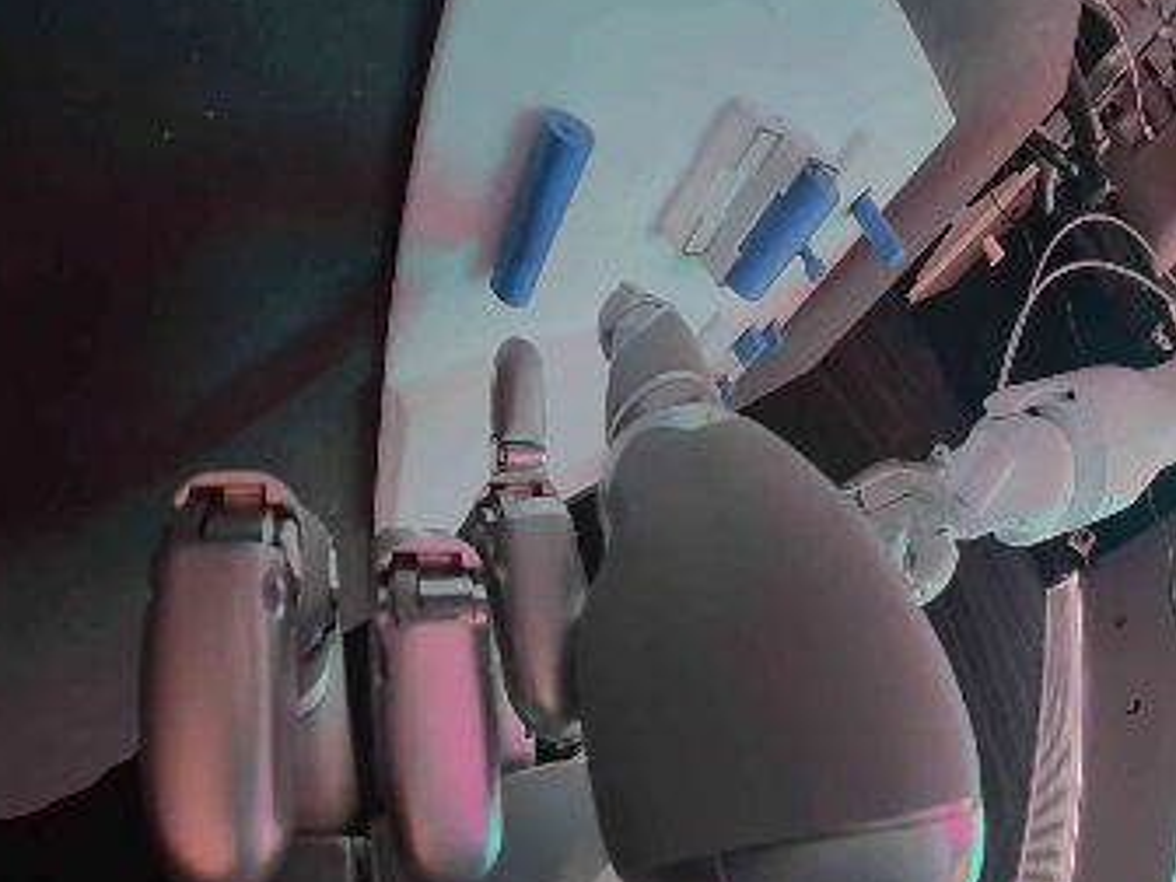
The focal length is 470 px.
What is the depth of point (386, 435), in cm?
17.8
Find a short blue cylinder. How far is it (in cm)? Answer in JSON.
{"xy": [561, 148], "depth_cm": 10.6}
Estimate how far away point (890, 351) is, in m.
2.093
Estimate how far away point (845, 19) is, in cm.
13.3
